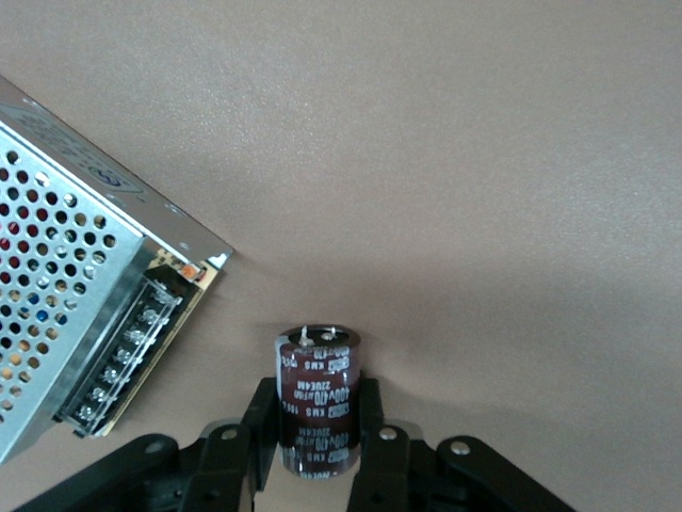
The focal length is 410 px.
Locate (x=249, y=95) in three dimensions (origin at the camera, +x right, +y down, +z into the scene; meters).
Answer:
(-0.035, -0.060, 0.151)

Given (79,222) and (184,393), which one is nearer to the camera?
(79,222)

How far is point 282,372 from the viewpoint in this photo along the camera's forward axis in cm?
14.1

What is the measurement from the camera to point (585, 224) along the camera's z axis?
148mm

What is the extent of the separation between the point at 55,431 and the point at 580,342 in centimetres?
21.7

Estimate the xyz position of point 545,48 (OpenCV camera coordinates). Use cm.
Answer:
(6.9, -7.3, 14.1)

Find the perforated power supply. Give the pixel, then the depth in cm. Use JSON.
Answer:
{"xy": [64, 319], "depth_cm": 13.1}

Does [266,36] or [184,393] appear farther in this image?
[184,393]

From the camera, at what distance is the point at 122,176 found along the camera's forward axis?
0.148m

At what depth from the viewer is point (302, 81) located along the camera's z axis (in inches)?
5.84

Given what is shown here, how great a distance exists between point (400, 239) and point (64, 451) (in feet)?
0.556

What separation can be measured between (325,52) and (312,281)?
8.3cm

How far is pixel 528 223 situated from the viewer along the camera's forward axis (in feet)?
0.489

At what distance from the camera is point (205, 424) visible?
17.0 centimetres

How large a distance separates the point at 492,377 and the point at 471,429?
0.023 m

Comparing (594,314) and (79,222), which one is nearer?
(79,222)

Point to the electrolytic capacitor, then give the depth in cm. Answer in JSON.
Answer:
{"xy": [318, 368], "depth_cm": 13.6}

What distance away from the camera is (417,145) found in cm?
14.8

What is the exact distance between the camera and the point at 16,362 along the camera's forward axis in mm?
133
